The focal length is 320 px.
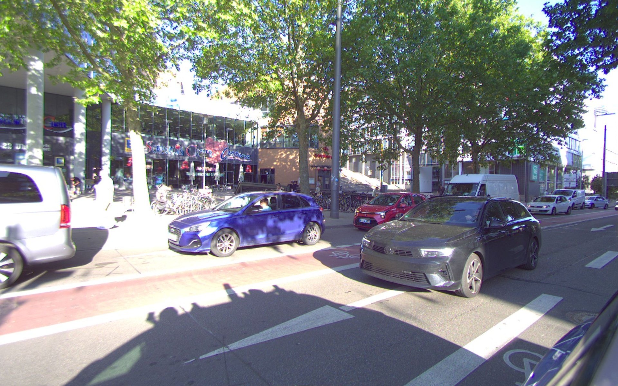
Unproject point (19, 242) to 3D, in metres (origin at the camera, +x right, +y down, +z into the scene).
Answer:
(-4.35, 0.78, 4.86)

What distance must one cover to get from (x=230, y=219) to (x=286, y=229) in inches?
65.4

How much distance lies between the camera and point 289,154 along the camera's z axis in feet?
148

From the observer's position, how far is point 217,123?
48.9 metres

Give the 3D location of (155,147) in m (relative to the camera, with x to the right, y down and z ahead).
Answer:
(-17.79, -4.76, 38.07)

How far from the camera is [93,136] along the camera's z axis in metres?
34.3

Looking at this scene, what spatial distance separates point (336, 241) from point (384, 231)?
423 centimetres

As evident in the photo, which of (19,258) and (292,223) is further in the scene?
(292,223)

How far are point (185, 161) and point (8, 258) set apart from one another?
37119mm

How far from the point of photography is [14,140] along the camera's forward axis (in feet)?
90.6

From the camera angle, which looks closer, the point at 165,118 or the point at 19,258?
the point at 19,258

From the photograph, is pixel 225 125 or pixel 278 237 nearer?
pixel 278 237

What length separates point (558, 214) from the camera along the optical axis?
21580mm

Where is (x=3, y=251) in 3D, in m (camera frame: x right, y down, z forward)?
(-4.52, 0.90, 4.79)

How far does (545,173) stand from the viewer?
58.4 m

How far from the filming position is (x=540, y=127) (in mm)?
29925

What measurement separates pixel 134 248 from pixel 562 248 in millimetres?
10982

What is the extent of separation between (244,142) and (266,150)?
3236 mm

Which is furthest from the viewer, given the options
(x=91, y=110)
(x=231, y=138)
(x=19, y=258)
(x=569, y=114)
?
(x=231, y=138)

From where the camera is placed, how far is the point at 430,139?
34630 millimetres

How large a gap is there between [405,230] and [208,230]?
4.19 meters

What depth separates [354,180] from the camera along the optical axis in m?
68.3

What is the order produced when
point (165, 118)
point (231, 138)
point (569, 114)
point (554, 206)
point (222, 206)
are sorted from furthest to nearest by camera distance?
point (231, 138) > point (165, 118) > point (569, 114) > point (554, 206) > point (222, 206)
